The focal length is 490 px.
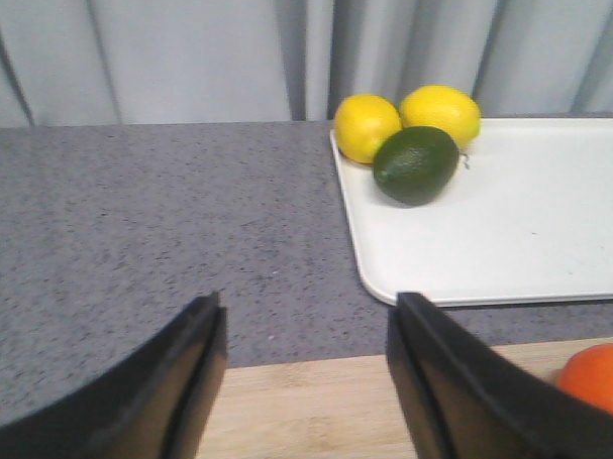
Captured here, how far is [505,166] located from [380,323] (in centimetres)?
25.8

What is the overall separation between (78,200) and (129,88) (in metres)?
0.15

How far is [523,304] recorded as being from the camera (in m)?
0.37

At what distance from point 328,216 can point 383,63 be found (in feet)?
0.74

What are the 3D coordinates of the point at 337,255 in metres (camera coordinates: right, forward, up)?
(0.025, 0.400, -0.021)

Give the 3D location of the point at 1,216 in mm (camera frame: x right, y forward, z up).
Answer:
(-256, 419, 11)

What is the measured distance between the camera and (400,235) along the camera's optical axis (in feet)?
1.38

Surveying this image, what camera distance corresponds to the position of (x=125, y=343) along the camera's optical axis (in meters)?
0.33

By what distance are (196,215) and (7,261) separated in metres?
0.14

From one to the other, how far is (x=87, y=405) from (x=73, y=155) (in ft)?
1.56

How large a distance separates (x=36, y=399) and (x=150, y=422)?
268mm

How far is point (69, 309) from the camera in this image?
34.8 centimetres

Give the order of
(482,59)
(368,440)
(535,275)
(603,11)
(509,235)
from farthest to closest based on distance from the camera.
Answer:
(482,59)
(603,11)
(509,235)
(535,275)
(368,440)

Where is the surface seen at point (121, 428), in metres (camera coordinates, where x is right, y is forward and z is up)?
(-0.024, 0.067, -0.026)

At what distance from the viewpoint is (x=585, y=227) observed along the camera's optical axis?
43.9 cm

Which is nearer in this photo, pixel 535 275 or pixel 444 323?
pixel 444 323

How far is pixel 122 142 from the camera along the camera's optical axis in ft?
1.69

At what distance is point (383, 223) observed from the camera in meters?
0.43

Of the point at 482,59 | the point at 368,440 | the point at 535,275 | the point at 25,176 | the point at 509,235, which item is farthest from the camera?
the point at 482,59

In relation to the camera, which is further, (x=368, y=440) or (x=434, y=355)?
(x=368, y=440)

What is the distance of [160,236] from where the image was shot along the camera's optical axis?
1.342ft

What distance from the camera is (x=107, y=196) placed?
1.463 feet
